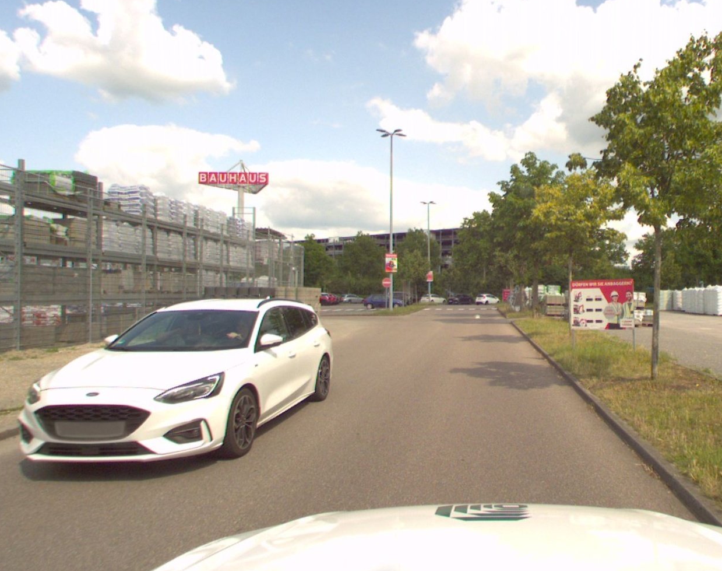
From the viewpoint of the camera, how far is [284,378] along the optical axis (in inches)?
265

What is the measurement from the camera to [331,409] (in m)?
7.68

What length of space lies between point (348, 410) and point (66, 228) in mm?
12546

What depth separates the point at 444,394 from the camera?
8283 millimetres

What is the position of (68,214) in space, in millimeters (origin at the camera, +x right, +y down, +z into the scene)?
(-8166, -2025, 18506)

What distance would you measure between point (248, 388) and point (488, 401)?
132 inches

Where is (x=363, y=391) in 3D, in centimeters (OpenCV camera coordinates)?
(12, 162, 890)

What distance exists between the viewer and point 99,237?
18.2 m

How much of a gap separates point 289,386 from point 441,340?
11538 mm

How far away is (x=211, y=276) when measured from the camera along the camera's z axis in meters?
24.8

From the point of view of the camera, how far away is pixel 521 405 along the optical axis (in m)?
7.32

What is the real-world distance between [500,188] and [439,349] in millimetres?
13198

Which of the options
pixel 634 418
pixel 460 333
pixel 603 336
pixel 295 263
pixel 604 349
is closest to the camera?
pixel 634 418

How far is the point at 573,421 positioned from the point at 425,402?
2.16 meters

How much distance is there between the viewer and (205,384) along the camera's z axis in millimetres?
5640

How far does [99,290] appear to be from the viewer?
1773cm

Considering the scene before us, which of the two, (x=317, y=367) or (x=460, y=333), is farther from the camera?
(x=460, y=333)

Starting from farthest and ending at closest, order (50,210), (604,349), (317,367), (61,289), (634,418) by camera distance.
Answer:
(50,210) → (61,289) → (604,349) → (317,367) → (634,418)

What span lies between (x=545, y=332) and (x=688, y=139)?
11.0 metres

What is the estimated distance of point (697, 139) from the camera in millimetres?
7364

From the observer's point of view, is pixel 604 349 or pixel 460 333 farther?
pixel 460 333

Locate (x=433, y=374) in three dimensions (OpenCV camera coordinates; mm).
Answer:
(1405, 1641, 10428)

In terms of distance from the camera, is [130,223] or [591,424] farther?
[130,223]
